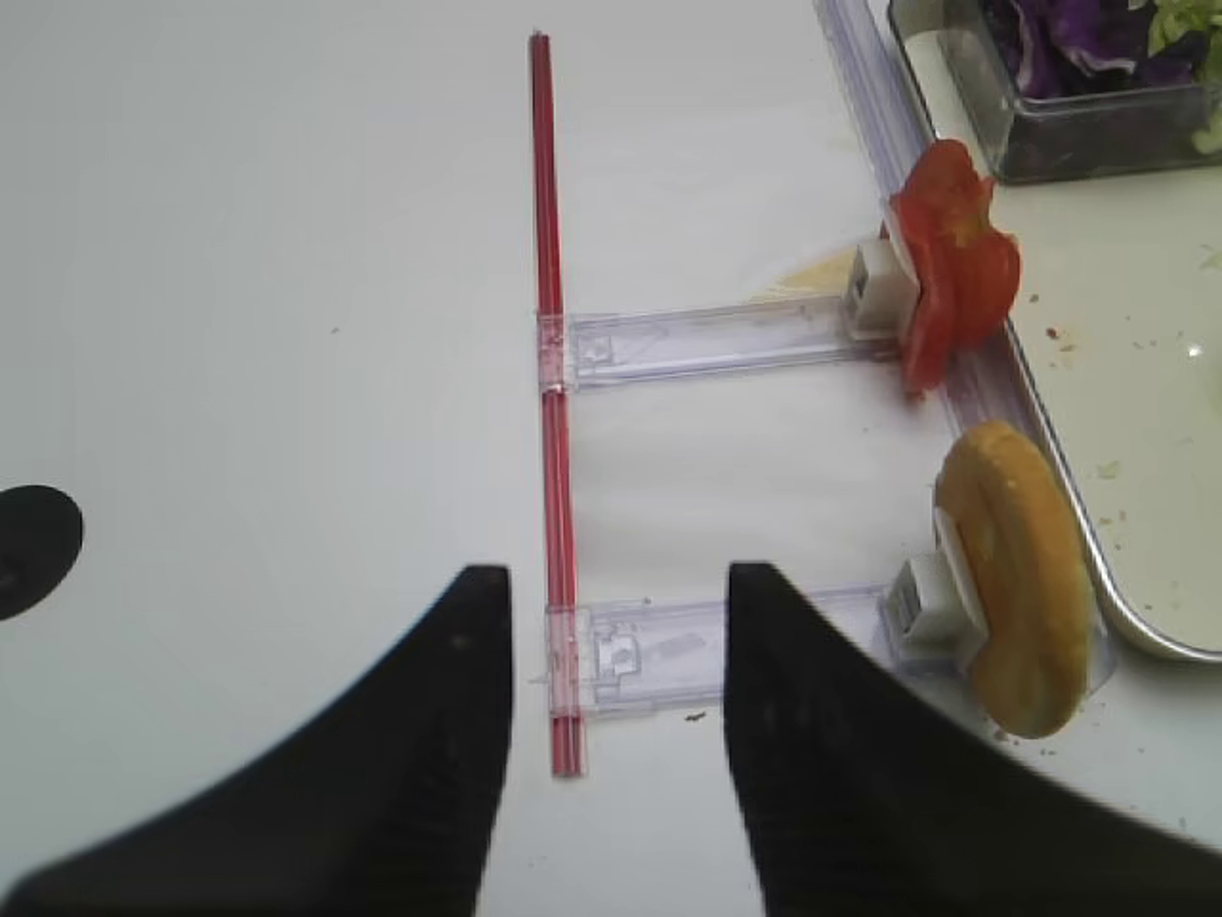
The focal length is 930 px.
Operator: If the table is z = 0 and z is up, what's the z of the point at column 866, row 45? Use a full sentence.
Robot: Relative to the table, the height of the point at column 866, row 45 is 0.0 centimeters.
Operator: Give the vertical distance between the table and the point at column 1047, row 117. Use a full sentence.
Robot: Measured up from the table, the point at column 1047, row 117 is at 3.8 centimeters.
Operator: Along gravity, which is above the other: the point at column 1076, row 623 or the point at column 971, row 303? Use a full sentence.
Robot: Of the point at column 1076, row 623 and the point at column 971, row 303, the point at column 1076, row 623 is higher.
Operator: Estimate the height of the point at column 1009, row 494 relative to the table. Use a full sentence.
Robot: Relative to the table, the height of the point at column 1009, row 494 is 9.1 centimeters.
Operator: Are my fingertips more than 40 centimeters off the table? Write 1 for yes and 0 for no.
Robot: 0
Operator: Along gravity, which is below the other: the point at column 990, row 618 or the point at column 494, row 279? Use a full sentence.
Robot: The one that's lower is the point at column 494, row 279.
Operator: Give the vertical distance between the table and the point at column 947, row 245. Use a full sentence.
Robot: The point at column 947, row 245 is 4.1 centimeters above the table.
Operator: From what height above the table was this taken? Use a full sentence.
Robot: The lens's height over the table is 32.6 centimeters.
